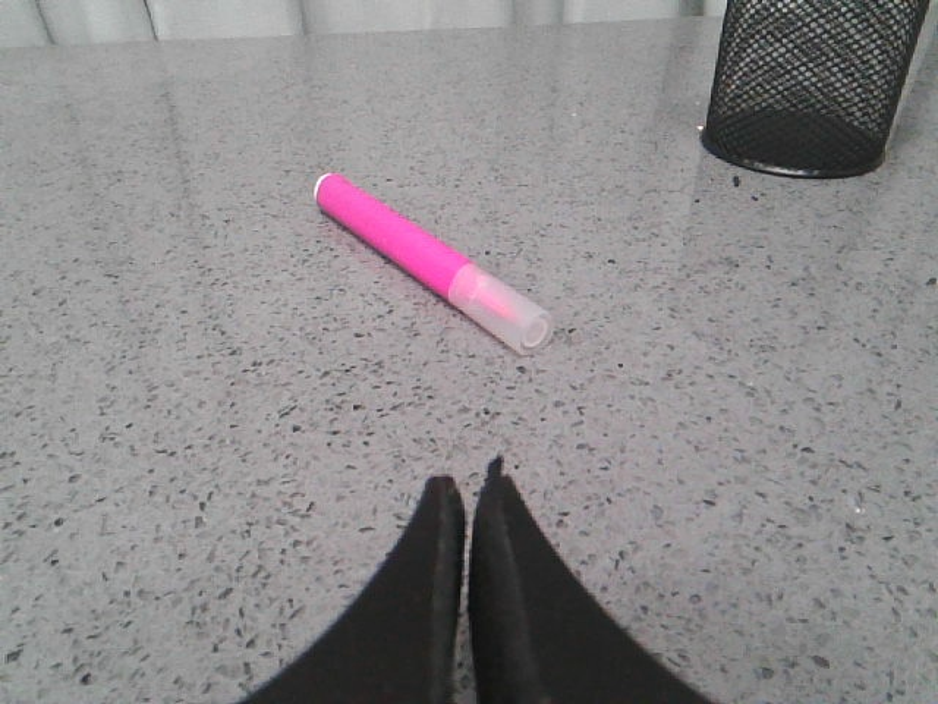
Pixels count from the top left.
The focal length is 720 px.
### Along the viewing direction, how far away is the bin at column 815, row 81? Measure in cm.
Approx. 30.4 cm

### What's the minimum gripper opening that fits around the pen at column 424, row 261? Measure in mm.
Approx. 16 mm

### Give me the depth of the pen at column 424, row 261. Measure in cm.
Approx. 24.6 cm

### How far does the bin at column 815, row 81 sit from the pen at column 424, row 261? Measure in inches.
Approx. 7.4 in

